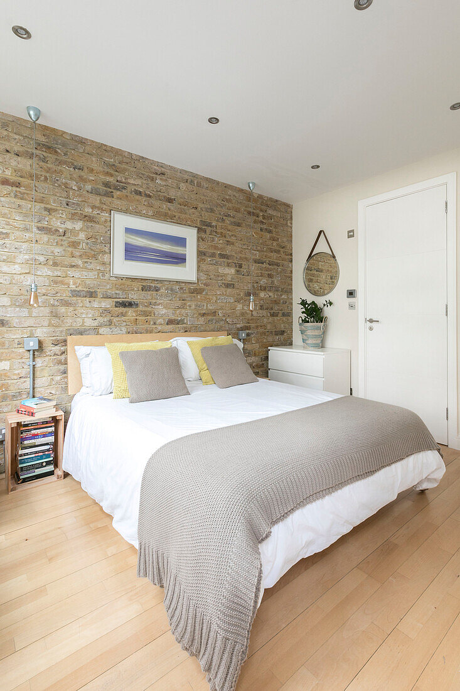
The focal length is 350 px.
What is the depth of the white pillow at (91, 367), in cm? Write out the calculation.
Endpoints: (94, 346), (94, 396)
True size ≈ 37.5 cm
Size in pixels = 396 − 346 = 50 px
Distance = focal length × true size / size in pixels = 350 × 37.5 / 50 = 262.5 cm
